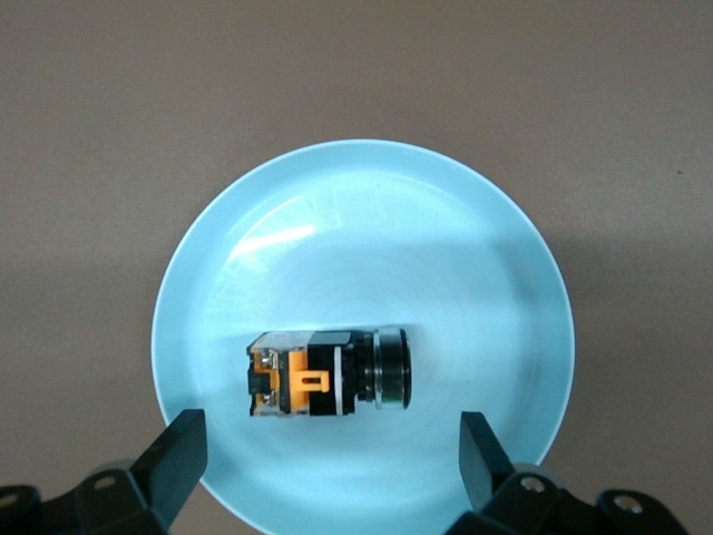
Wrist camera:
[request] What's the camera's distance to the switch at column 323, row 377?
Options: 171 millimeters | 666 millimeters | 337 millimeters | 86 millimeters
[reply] 171 millimeters
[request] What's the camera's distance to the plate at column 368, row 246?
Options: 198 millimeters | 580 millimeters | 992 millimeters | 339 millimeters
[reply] 198 millimeters
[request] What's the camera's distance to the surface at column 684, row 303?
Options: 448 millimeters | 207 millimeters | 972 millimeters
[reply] 207 millimeters
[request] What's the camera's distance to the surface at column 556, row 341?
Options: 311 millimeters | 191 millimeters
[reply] 191 millimeters
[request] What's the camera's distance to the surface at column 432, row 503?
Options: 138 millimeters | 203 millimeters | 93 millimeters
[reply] 203 millimeters
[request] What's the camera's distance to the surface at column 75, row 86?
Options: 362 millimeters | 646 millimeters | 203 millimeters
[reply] 203 millimeters
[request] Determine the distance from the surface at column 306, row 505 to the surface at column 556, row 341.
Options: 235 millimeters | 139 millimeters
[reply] 139 millimeters
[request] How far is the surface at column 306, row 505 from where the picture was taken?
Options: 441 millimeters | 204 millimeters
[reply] 204 millimeters
